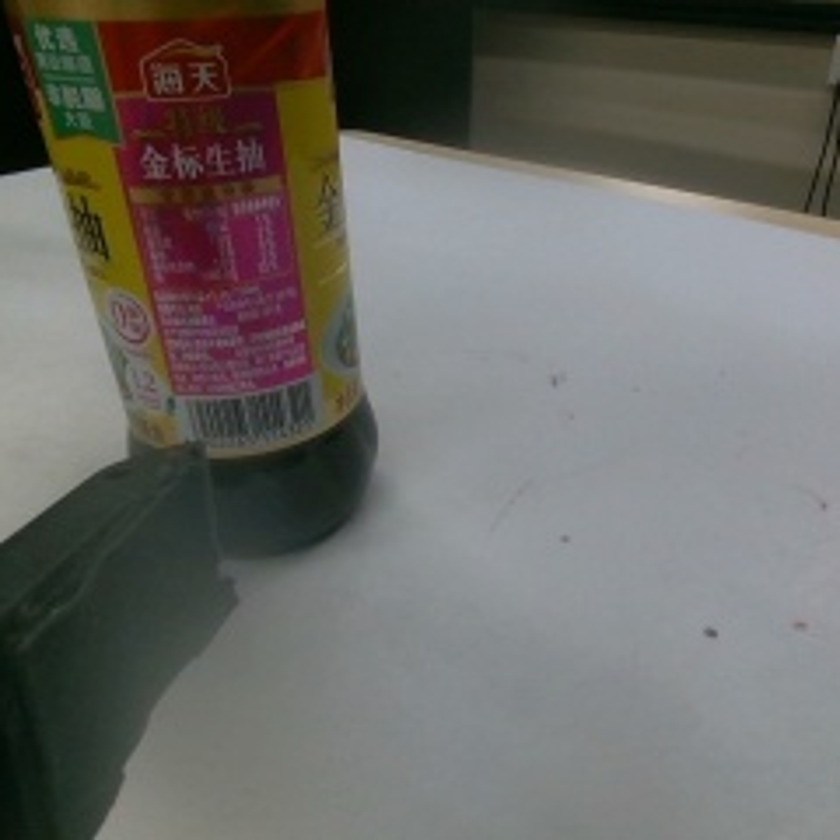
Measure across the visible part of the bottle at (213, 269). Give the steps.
True size ≈ 5.7 cm
Edges: (89, 284), (349, 253)
Size in pixels = √((349 - 89)² + (284 - 253)²) = 262 px
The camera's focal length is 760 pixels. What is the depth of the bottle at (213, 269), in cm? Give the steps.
Depth = focal length × true size / size in pixels = 760 × 5.7 / 262 = 16.5 cm
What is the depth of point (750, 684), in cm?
17.2
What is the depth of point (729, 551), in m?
0.210
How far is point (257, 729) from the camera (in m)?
0.161
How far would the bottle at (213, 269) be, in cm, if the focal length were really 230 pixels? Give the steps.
Depth = focal length × true size / size in pixels = 230 × 5.7 / 262 = 5.0 cm
